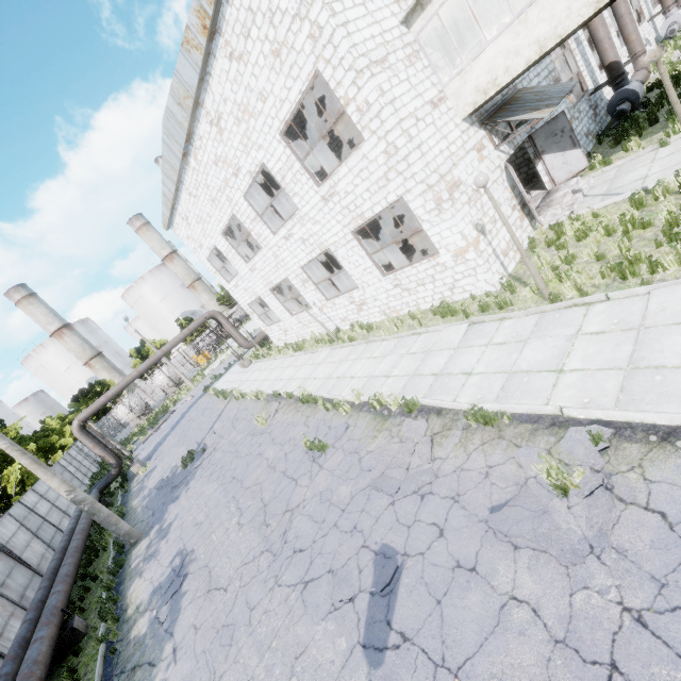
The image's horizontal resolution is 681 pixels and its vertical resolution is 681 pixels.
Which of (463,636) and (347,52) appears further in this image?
(347,52)

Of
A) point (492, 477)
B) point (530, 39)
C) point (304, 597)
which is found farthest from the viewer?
point (530, 39)

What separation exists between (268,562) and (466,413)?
5341mm

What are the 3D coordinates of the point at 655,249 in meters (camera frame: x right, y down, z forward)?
(6.69, -1.93, 7.21)

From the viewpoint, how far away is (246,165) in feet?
44.8

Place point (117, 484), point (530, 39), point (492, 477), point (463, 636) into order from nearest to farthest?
point (463, 636) < point (492, 477) < point (530, 39) < point (117, 484)

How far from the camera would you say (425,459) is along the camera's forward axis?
22.2 ft

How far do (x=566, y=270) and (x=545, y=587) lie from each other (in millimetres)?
6894

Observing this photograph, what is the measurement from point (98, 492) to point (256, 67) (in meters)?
24.4

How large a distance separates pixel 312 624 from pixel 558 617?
3752mm

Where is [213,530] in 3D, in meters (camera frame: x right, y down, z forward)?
(-3.79, 5.66, 10.15)

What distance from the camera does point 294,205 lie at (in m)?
27.8

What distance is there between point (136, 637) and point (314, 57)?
50.5ft

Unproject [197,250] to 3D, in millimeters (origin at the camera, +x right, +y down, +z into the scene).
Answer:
(-9608, -6036, 22859)

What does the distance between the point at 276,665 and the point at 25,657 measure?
26.8ft

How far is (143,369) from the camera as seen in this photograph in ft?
78.1

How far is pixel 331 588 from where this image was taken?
584 cm

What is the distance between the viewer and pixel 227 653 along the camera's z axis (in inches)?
244

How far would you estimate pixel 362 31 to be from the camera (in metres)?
8.51

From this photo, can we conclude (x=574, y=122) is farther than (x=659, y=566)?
Yes

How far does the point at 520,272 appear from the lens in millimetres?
10258

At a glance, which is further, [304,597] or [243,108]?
[243,108]

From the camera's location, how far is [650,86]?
15688 millimetres
